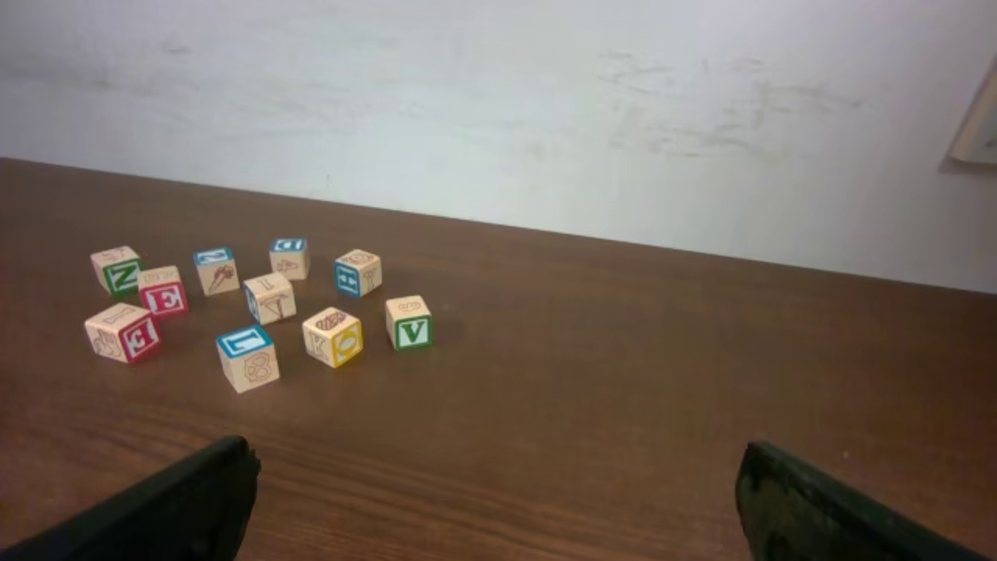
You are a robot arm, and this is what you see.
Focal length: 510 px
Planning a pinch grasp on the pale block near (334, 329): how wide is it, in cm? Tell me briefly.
4.6 centimeters, roughly.
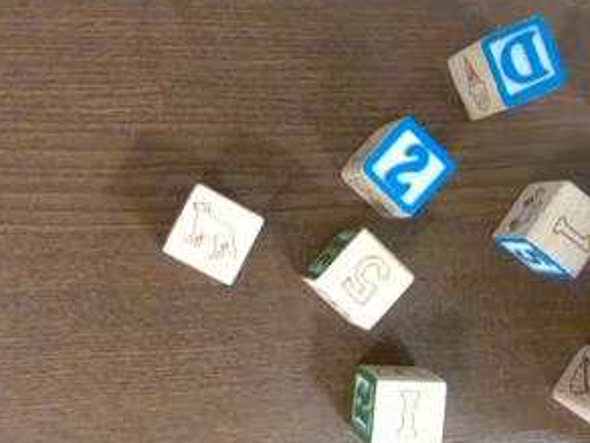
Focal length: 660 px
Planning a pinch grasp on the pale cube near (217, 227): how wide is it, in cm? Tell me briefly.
3.0 centimeters, roughly.
